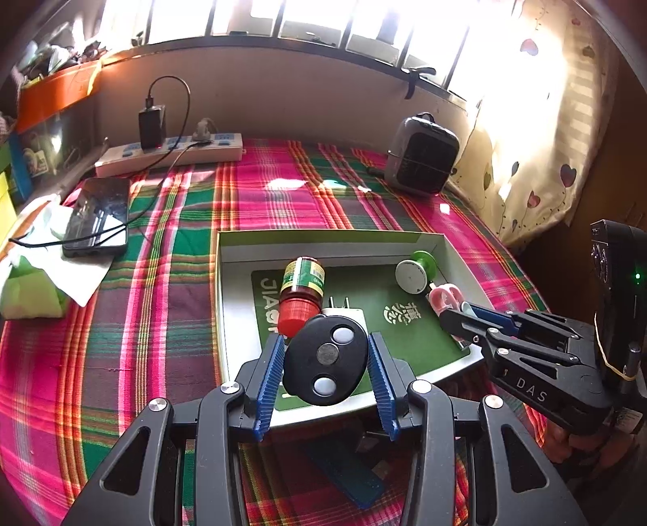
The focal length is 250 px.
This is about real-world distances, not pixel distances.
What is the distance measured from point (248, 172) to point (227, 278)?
197 millimetres

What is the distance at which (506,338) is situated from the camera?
0.119 meters

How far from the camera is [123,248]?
0.181m

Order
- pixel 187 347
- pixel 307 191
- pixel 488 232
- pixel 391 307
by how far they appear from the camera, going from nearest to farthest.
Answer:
pixel 187 347 → pixel 391 307 → pixel 307 191 → pixel 488 232

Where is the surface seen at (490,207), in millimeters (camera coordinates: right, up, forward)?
(436, 176, 526)

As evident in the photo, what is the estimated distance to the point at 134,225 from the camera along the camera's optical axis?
8.27 inches

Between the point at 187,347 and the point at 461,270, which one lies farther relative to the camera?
the point at 461,270

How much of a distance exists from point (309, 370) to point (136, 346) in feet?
0.438

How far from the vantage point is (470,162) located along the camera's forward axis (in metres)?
0.537

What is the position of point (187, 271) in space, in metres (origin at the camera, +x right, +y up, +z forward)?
(-0.116, 0.003, 0.191)

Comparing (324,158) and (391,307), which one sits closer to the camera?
(391,307)

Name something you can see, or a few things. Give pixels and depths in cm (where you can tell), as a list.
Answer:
- shallow green-lined box (227, 291): 18.9 cm
- black oval remote (326, 360): 10.8 cm
- green spool (415, 275): 22.0 cm
- phone (99, 217)
- red-capped bottle (301, 291): 16.9 cm

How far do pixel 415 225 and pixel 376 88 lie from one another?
34.7 centimetres

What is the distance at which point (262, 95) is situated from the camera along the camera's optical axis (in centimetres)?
39.3

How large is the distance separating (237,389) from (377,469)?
110 millimetres

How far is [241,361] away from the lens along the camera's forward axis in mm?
154

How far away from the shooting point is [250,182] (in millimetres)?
309

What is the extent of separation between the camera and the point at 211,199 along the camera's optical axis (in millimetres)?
261
